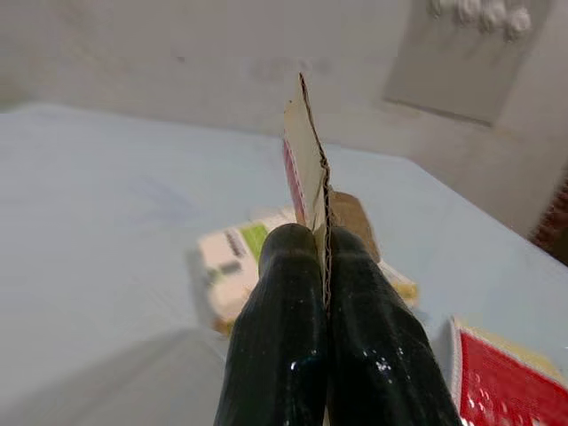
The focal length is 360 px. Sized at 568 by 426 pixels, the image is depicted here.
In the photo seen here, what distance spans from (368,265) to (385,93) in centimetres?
84.0

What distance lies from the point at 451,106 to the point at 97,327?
86.1 cm

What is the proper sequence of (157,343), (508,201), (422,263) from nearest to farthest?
(157,343) < (422,263) < (508,201)

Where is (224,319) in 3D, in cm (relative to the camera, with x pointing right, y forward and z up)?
(-3.7, 21.1, -6.2)

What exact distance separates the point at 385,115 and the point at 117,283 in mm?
748

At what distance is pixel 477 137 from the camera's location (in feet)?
2.836

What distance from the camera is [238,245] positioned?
267 millimetres

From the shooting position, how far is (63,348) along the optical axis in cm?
18.5

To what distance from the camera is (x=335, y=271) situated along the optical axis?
0.072 meters

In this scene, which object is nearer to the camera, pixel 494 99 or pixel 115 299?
pixel 115 299

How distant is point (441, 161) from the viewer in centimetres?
87.8

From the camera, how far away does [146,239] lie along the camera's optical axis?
11.67 inches

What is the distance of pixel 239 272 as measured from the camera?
0.241 metres

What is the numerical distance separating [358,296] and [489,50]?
3.064 feet

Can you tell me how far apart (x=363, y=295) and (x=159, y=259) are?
0.783 ft

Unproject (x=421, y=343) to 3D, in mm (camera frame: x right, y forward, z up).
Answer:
(23, 62, -22)

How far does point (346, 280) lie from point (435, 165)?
0.894 m

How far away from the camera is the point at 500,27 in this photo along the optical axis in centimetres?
77.8

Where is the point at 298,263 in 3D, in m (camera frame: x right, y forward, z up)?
(0.002, 0.073, -0.010)

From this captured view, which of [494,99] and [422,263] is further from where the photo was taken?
[494,99]

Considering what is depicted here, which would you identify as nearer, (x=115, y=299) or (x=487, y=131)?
(x=115, y=299)

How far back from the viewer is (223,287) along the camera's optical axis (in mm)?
230

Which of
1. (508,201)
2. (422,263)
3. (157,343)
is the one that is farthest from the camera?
(508,201)
